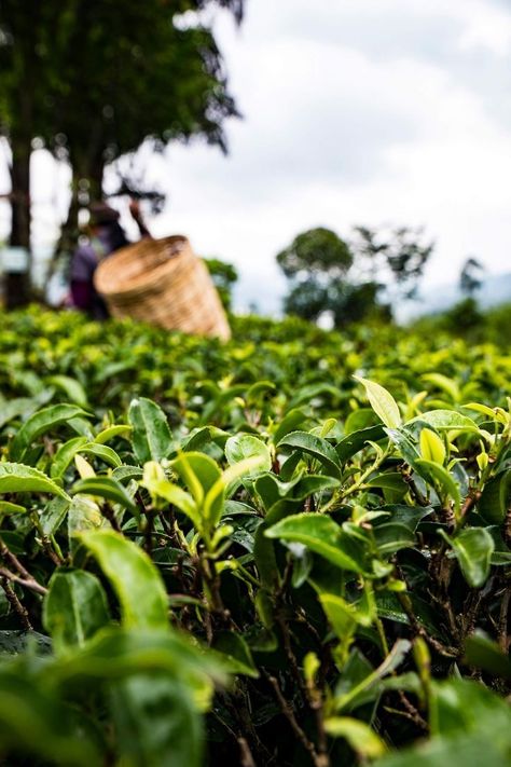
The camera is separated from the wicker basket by 3.15 m.
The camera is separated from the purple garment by 3.83 m.
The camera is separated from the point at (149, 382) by 2.00 m.
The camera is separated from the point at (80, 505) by 1.40 m.
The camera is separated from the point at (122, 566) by 1.25 m.
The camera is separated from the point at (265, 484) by 1.37 m.
